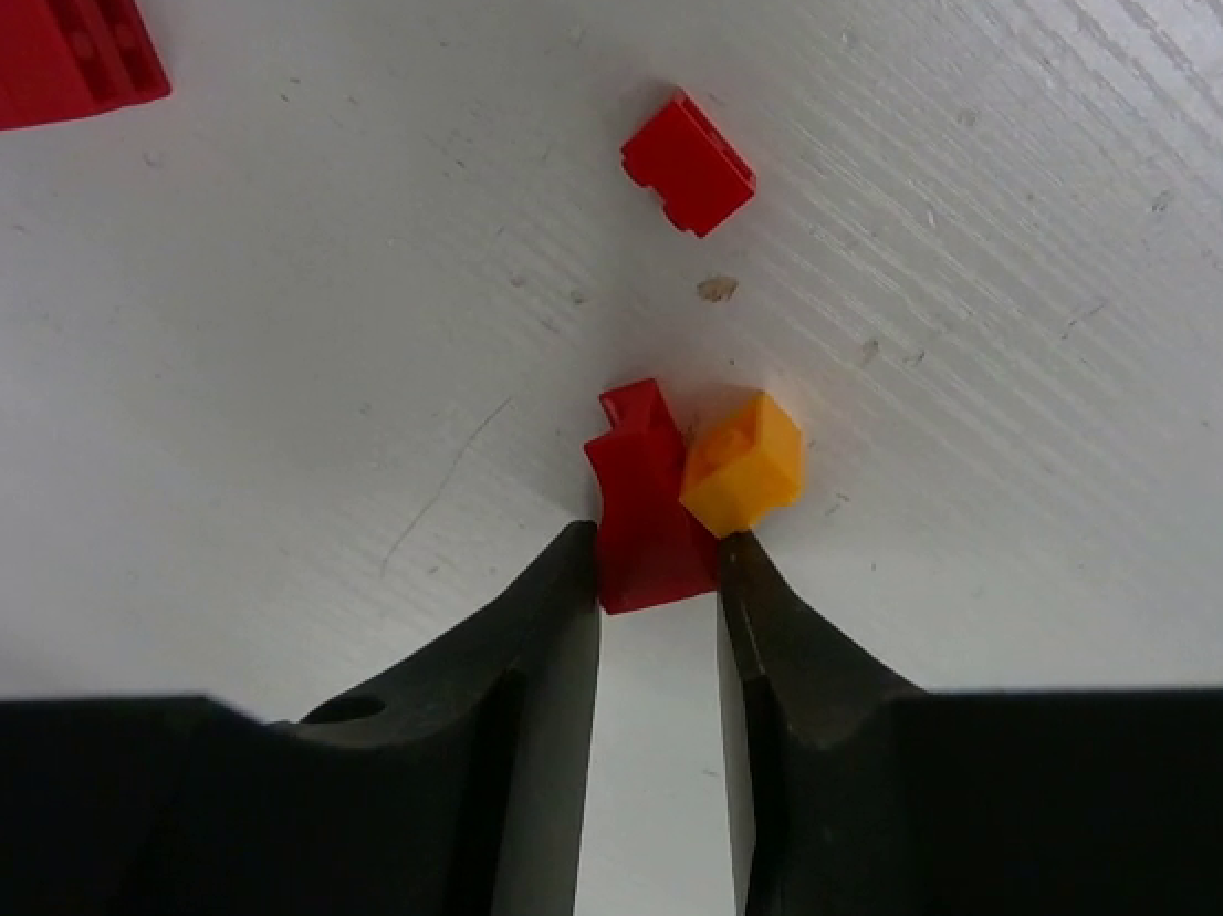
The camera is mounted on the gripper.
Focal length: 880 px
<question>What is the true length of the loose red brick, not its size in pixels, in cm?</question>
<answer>1.6 centimetres</answer>
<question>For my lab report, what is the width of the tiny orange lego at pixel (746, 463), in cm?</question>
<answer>2.2 centimetres</answer>
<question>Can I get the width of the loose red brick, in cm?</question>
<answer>1.1 centimetres</answer>
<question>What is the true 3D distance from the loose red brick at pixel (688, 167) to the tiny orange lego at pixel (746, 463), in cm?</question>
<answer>4.3 centimetres</answer>
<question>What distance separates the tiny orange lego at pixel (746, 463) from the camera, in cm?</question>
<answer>12.8 centimetres</answer>
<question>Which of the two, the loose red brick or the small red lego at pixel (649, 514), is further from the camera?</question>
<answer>the small red lego</answer>
